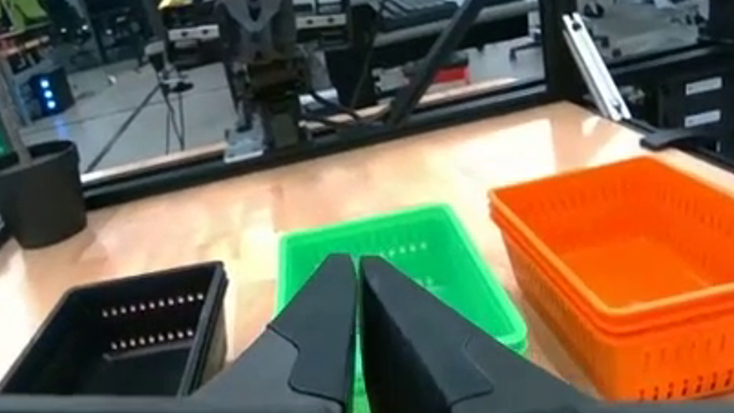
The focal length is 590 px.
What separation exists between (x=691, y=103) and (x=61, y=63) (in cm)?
439.9

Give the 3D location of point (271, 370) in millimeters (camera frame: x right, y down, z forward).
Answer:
(-11, 18, 65)

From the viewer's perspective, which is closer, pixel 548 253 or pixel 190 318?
pixel 548 253

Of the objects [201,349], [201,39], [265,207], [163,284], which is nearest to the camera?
[201,349]

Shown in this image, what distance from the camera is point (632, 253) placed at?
16.53 inches

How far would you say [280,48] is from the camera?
21.65 inches

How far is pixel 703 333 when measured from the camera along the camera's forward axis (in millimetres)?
290

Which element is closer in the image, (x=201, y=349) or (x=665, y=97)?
(x=201, y=349)

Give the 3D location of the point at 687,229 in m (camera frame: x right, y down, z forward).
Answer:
(0.194, 0.013, 0.386)

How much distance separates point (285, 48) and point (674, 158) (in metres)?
0.372

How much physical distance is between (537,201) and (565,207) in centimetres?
2.0

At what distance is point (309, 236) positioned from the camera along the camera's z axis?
405 mm

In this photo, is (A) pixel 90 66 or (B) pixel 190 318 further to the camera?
(A) pixel 90 66

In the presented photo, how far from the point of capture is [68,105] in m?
4.201

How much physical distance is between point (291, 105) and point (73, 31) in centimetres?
413.8

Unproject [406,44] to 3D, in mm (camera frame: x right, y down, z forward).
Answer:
(72, -311, 1144)

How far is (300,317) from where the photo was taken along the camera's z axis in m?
0.080

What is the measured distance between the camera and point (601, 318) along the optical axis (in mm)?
281

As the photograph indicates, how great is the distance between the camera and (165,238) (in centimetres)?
61.4

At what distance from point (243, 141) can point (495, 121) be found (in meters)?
0.334

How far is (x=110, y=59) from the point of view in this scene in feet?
13.778

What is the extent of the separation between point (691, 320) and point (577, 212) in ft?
0.487

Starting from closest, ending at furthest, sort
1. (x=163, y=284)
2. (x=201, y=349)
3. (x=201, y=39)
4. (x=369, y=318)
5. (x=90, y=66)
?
(x=369, y=318) < (x=201, y=349) < (x=163, y=284) < (x=201, y=39) < (x=90, y=66)
